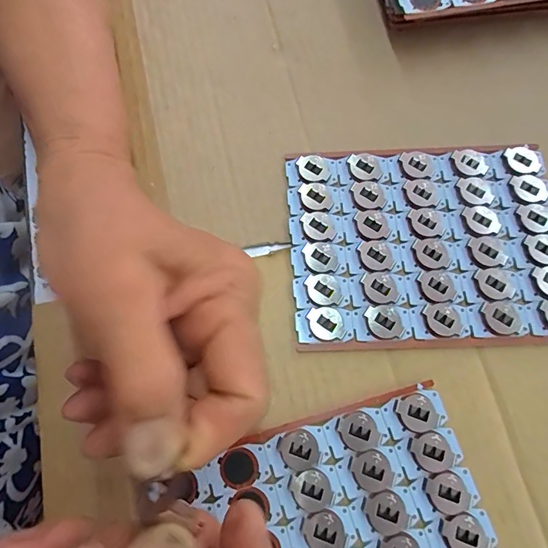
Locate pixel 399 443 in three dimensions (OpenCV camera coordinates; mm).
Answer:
(60, 81, 219)

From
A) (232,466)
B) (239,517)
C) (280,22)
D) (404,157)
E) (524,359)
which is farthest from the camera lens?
(280,22)

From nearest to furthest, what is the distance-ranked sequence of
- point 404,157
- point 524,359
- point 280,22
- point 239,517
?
1. point 239,517
2. point 524,359
3. point 404,157
4. point 280,22

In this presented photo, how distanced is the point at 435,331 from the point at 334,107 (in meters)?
0.147

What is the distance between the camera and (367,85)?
0.902 ft

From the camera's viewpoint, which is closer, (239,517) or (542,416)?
(239,517)

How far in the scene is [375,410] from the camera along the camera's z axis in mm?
222

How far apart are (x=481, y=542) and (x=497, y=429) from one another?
5.1 cm

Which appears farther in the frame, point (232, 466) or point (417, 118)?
point (417, 118)

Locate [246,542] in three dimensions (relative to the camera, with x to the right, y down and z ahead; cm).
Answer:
(-0.9, 8.5, 14.3)

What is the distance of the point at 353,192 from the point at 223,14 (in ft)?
0.509

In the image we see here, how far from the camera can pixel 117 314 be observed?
132 mm

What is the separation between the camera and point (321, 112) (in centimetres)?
27.0

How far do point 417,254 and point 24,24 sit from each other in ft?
0.759

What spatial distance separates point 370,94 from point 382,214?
8.3cm

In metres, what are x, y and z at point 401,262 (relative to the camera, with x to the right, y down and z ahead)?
(0.069, -0.007, 0.244)

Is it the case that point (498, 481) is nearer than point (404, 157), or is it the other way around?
point (498, 481)

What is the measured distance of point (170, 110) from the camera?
0.265 meters

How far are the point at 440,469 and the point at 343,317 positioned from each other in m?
0.082

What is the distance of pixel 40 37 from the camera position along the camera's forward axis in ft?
0.639

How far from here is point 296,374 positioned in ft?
0.751

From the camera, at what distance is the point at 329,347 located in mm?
230

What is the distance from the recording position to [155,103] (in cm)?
26.5
